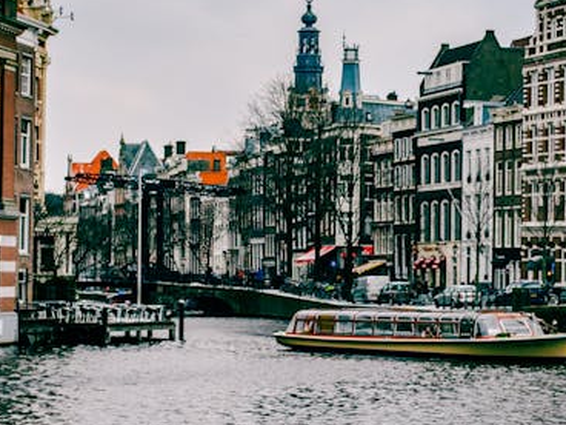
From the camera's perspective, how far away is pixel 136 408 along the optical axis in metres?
48.8

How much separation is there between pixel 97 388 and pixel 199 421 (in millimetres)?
11343

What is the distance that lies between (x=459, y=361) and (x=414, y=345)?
3400mm

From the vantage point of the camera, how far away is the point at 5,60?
255ft

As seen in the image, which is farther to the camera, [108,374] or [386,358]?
[386,358]

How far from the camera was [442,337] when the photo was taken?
7663 cm

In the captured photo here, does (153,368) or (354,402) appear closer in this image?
(354,402)

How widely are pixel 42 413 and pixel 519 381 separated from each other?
20.8 m

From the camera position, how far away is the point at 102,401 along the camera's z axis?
5128 cm

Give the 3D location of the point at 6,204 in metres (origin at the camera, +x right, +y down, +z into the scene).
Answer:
(-12.00, -0.37, 77.98)

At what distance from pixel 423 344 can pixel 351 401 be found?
2477cm

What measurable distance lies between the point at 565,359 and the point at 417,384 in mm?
14250

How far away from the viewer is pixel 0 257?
77.6 metres

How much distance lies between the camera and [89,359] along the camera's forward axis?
73.4 m

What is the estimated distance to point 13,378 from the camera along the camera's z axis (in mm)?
58776

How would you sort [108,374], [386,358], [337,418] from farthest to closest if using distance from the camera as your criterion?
[386,358] → [108,374] → [337,418]

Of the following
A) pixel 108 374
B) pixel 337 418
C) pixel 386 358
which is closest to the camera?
pixel 337 418

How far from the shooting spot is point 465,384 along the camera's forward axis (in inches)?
2375

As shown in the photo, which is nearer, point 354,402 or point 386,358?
point 354,402

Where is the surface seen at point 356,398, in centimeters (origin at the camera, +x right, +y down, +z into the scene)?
(219, 556, 5390)

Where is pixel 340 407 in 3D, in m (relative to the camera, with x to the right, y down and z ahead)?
(1.62, 5.45, 50.37)

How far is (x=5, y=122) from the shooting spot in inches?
3065

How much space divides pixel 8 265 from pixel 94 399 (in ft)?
90.5
